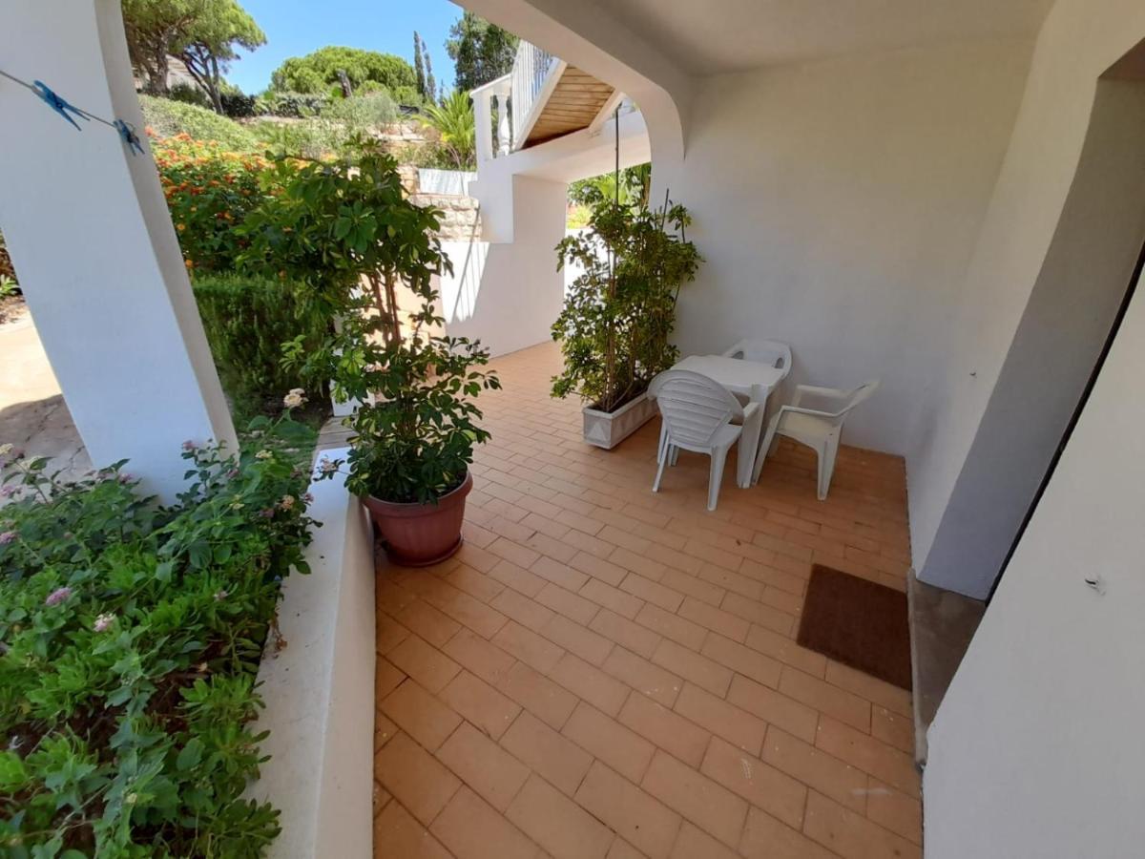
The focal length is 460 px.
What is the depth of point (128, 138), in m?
1.203
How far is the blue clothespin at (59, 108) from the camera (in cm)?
105.0
